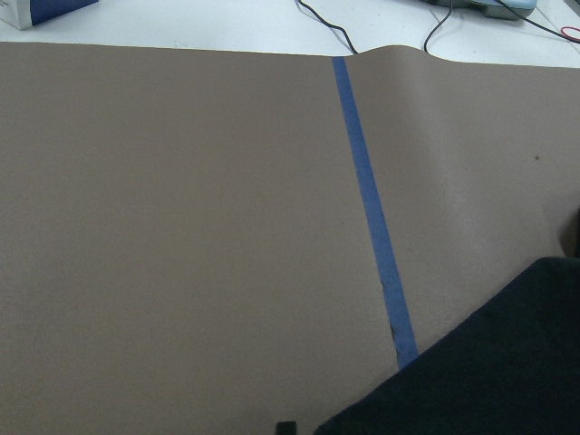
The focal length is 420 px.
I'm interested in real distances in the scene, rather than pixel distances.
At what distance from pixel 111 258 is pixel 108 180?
0.179ft

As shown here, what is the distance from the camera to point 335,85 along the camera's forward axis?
1.041 feet

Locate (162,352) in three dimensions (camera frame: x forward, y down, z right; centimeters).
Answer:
(18.0, 5.7, -5.5)

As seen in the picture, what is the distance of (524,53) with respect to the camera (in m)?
0.600

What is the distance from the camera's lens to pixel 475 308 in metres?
0.205

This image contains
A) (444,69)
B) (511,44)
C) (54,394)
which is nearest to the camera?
(54,394)

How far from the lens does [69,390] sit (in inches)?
6.62

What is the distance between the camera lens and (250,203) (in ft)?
0.777

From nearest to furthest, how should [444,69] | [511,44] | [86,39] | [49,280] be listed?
[49,280], [444,69], [86,39], [511,44]

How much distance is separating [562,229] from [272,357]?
183 millimetres

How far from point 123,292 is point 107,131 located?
4.67 inches

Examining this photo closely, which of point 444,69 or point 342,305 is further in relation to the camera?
point 444,69

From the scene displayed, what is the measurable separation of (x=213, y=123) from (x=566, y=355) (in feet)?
0.764

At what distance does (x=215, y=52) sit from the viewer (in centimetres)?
33.4

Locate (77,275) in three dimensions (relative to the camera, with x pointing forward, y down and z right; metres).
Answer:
(0.201, 0.026, -0.102)

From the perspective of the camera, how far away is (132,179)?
0.793ft

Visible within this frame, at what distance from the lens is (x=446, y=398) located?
0.174 meters

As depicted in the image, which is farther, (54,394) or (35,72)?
(35,72)

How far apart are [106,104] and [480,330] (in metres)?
0.263

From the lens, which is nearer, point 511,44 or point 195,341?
point 195,341

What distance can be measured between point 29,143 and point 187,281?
5.58 inches

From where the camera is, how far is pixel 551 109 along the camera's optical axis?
319 millimetres

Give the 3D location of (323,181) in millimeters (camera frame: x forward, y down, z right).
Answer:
(252, -23, 19)
